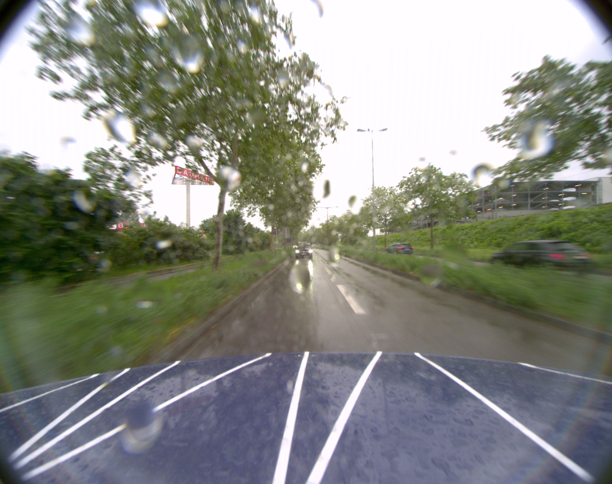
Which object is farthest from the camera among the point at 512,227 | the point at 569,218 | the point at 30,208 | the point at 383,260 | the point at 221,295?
the point at 512,227

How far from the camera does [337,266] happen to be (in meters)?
14.8

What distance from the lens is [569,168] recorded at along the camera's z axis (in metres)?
13.1

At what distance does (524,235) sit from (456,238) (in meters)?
13.7

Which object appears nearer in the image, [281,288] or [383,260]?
[281,288]

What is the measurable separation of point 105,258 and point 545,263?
22175 millimetres

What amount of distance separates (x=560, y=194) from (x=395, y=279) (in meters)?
113

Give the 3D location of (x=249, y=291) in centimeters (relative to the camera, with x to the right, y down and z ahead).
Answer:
(-188, 156, 705)

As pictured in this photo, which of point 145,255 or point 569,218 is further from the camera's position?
point 569,218

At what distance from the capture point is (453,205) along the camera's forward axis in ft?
74.2

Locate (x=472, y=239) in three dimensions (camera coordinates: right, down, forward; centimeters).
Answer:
(2833, -80, 3681)

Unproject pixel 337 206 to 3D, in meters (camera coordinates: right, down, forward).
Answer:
(7.20, -9.03, 51.06)

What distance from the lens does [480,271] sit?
23.4ft

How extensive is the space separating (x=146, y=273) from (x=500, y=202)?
330 ft

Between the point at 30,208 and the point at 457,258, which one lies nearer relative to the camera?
the point at 30,208

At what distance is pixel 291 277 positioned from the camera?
1052 centimetres

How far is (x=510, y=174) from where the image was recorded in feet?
39.1

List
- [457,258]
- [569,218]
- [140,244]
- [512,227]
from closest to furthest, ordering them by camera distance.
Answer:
1. [140,244]
2. [457,258]
3. [569,218]
4. [512,227]

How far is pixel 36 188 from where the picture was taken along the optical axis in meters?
7.90

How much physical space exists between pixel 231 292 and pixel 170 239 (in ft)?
40.1

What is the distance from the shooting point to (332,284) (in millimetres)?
8488

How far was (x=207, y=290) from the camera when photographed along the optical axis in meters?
5.21

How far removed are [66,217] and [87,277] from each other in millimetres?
2677
